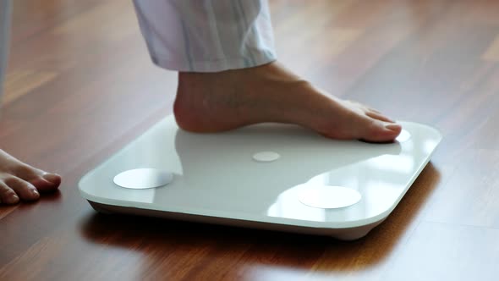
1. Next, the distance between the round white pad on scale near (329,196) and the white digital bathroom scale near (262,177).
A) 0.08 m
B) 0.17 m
A) 0.08 m
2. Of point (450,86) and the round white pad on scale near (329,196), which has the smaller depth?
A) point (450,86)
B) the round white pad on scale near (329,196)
B) the round white pad on scale near (329,196)
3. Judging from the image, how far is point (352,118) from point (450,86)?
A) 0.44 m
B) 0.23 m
B) 0.23 m
